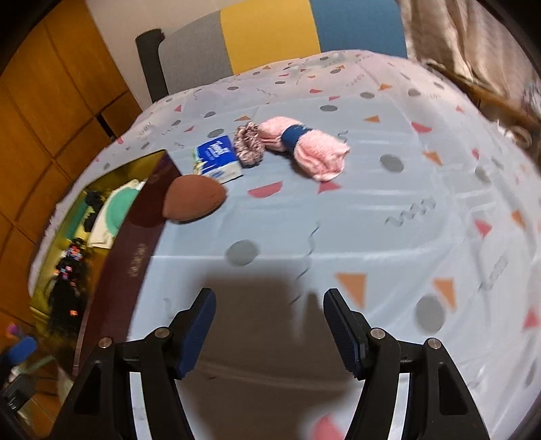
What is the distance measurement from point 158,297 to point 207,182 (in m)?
0.124

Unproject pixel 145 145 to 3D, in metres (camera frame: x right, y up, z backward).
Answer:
(-0.304, 0.223, -0.410)

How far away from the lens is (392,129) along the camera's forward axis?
0.238 meters

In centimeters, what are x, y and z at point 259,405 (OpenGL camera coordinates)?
(-0.7, -11.7, -10.9)

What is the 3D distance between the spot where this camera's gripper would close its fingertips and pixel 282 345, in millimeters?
41

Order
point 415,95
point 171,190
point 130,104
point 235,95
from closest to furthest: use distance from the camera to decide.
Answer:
1. point 171,190
2. point 415,95
3. point 235,95
4. point 130,104

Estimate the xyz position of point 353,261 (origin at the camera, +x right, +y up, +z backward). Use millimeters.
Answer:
(68, -20, -157)

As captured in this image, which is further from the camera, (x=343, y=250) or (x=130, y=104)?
(x=130, y=104)

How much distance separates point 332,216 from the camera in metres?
0.184

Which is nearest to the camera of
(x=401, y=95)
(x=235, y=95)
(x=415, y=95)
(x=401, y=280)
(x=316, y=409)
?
(x=316, y=409)

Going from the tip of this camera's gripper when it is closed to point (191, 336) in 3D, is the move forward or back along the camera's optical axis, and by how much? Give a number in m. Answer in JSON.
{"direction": "back", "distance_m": 0.053}

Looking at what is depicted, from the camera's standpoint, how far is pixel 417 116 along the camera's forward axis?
23.1 cm

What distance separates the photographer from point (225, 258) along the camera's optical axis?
7.18 inches

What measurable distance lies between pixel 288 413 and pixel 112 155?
28.51 inches

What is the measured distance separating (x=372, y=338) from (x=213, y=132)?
372 millimetres

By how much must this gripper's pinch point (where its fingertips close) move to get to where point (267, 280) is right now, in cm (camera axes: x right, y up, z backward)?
(-0.3, 0.1, -3.5)

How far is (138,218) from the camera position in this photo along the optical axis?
177 millimetres

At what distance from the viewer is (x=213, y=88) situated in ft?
1.582

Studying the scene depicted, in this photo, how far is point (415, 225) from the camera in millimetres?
160

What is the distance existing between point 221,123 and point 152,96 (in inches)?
38.94

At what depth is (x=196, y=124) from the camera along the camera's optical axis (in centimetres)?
38.4

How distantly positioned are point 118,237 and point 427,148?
0.377 meters

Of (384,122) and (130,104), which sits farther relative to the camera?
(130,104)

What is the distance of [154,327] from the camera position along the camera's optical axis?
0.509 ft

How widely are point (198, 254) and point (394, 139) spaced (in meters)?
0.285

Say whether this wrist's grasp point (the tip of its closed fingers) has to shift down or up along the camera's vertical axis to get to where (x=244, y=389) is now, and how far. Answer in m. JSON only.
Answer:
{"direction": "down", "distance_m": 0.071}

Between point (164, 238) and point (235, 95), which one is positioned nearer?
point (164, 238)
